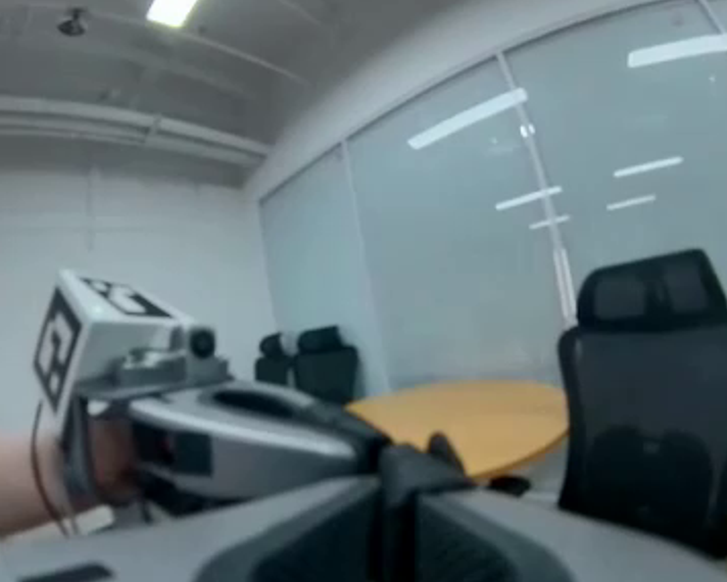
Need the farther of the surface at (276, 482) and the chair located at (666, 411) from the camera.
the chair located at (666, 411)
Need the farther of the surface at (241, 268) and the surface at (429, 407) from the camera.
the surface at (241, 268)
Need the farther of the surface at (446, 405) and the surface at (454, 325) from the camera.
the surface at (454, 325)
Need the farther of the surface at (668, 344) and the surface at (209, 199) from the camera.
the surface at (209, 199)
